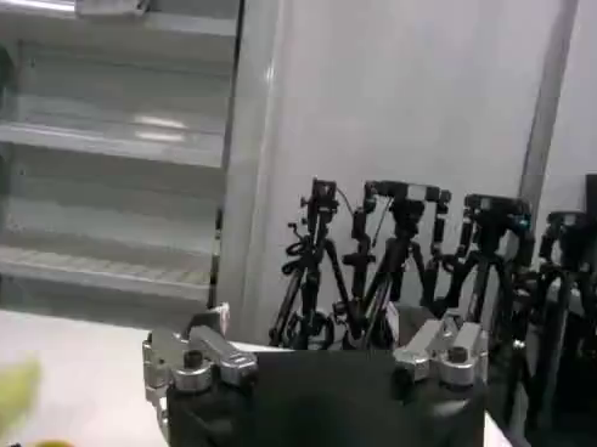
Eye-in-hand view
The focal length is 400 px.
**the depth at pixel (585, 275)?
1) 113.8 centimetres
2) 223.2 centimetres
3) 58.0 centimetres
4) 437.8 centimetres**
1

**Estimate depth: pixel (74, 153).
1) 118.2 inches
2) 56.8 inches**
2

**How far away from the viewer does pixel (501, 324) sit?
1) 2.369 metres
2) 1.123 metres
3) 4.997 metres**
2

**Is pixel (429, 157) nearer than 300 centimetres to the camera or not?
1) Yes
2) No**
1

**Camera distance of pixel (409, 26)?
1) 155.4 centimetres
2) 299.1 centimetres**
1

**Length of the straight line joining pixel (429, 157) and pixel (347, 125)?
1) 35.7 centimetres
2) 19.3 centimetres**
1

